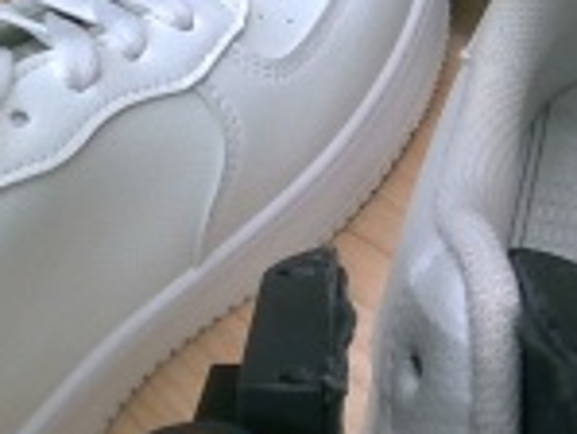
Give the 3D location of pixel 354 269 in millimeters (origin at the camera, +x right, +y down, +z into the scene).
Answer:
(18, 15, 232)

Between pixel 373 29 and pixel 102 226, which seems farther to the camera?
pixel 373 29

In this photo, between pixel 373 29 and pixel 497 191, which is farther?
pixel 373 29

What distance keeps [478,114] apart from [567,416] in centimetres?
5.6

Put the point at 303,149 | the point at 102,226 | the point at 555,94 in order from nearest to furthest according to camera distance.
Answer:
the point at 555,94 < the point at 102,226 < the point at 303,149

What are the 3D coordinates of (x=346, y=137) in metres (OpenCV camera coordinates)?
(0.016, -0.021, 0.223)

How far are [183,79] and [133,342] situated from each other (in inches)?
2.53

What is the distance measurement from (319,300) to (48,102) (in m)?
0.103

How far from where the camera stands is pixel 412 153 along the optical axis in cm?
25.0

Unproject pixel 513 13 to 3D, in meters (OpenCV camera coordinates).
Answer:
(0.034, -0.030, 0.126)

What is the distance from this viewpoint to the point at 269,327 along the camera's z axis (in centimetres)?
8.7

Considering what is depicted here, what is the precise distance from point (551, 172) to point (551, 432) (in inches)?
3.40

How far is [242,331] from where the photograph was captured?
230 millimetres

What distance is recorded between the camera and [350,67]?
8.61 inches

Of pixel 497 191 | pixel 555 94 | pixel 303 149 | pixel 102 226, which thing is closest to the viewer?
pixel 497 191

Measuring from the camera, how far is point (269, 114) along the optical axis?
0.205 meters

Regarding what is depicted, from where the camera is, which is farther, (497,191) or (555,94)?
(555,94)

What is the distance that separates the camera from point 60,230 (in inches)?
6.91

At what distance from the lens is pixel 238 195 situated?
0.206 metres

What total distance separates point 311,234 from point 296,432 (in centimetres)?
15.7

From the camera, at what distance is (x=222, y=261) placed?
21.2cm

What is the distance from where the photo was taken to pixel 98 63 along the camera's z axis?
0.603 ft
